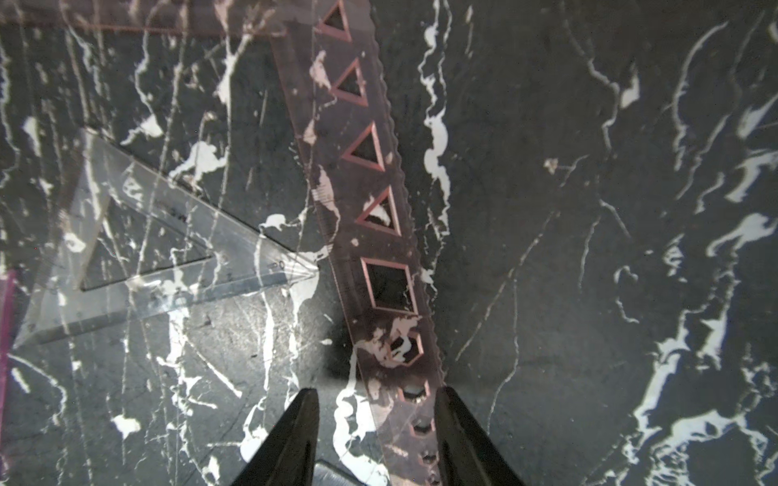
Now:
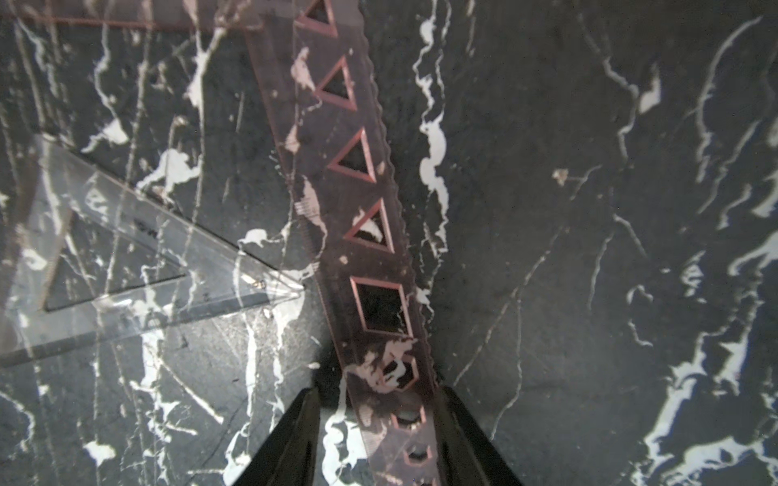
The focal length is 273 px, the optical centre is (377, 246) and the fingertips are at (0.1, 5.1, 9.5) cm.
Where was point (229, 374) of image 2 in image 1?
[249, 350]
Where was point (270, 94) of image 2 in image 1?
[291, 92]
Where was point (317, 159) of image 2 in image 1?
[332, 150]
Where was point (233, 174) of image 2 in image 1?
[256, 164]
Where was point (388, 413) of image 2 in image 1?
[395, 387]
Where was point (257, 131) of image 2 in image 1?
[279, 125]
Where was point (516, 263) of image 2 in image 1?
[512, 245]
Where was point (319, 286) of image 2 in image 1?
[333, 266]
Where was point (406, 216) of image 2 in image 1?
[412, 202]
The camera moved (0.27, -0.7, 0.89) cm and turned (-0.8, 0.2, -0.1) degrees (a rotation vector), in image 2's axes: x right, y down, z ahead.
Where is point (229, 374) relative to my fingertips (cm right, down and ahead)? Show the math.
Match in image 1: (249, 350)
Lens distortion: small
Without the rotation = (249, 350) rotated by (0.8, -0.2, 0.1) degrees = (248, 346)
Disparity in y = 346 − 374 = -28 px
Pixels from centre = 346 − 246 = 100 px
Depth = (focal length × move down − pixels from centre × move ahead) / disparity = (273 × (-0.7) − 100 × 0.89) / (-28) = (-191.1 − 89) / (-28) = -280.1 / (-28) = 10.0 cm
Right of the camera ≈ -5.4 cm
Down from the camera ≈ 4.4 cm
From the fingertips = (right, down, depth) − fingertips = (-5.4, 4.4, 10.0) − (0.1, 5.1, 9.5) = (-5.5, -0.7, 0.5) cm
Between the fingers? no
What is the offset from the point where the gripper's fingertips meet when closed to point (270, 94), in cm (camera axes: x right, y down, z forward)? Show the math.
Match in image 1: (291, 92)
Lens distortion: small
Without the rotation = (291, 92) rotated by (0.8, -0.2, 0.1) degrees = (290, 87)
Disparity in x = 290 − 270 = 20 px
Pixels from centre = 290 − 377 = -87 px
Depth = (focal length × move right − pixels from centre × move ahead) / disparity = (273 × 0.27 − (-87) × 0.89) / 20 = (73.71 − (-77.43)) / 20 = 151.14 / 20 = 7.6 cm
Right of the camera ≈ -3.0 cm
Down from the camera ≈ -3.9 cm
From the fingertips = (right, down, depth) − fingertips = (-3.0, -3.9, 7.6) − (0.1, 5.1, 9.5) = (-3.1, -9.0, -1.9) cm
Between the fingers? no
